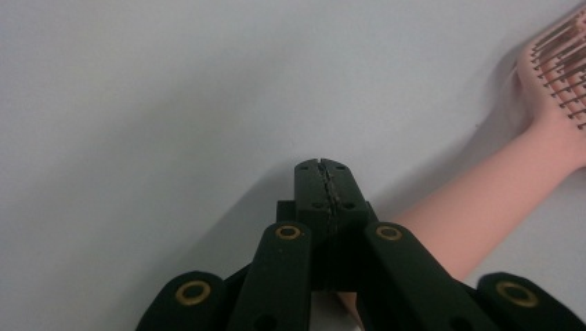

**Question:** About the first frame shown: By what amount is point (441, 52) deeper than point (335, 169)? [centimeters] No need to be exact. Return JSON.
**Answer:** {"estimate_cm": 5}

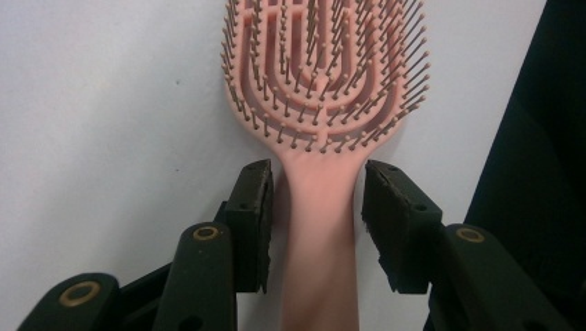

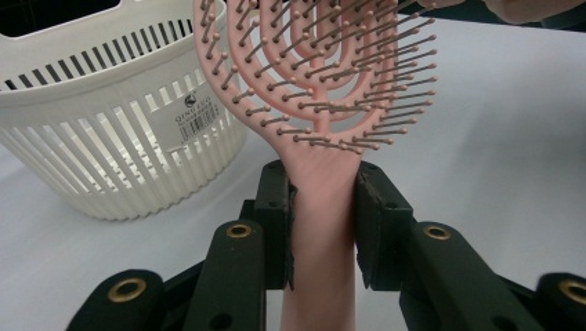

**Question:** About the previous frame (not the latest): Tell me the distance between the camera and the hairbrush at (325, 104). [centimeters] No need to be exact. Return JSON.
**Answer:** {"estimate_cm": 9}

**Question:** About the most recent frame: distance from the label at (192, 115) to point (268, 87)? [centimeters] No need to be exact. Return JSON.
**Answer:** {"estimate_cm": 11}

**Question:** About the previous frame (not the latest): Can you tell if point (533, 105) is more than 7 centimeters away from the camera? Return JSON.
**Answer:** {"estimate": true}

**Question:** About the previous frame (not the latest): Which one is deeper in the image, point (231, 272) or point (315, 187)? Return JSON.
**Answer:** {"estimate": "point (315, 187)"}

